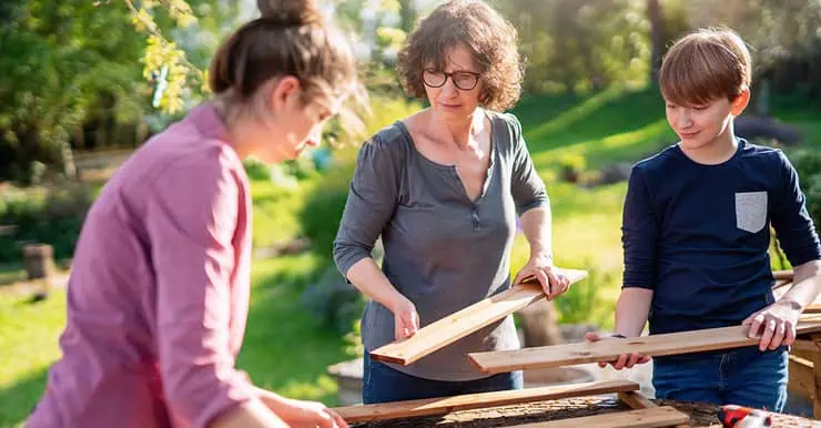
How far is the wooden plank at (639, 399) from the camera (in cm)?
264.5
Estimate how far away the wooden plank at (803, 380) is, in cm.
368.6
